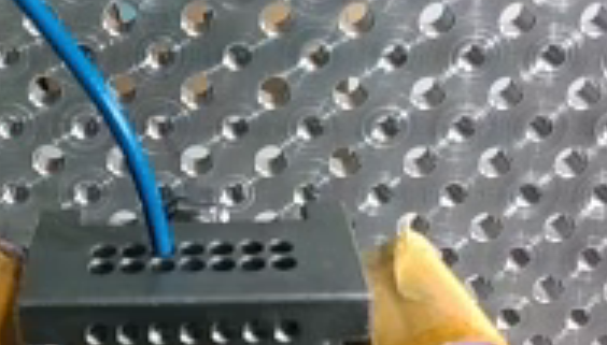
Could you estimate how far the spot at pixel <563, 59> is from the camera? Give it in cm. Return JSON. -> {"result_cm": 26.2}
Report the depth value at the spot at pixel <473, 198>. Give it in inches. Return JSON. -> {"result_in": 10.9}
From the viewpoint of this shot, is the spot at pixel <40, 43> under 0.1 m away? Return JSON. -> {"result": false}
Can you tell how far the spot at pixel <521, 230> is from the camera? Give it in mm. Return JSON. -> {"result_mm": 284}
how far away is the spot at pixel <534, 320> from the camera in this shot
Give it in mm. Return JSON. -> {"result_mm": 299}
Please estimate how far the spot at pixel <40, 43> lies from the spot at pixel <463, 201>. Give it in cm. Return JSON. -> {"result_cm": 12.3}
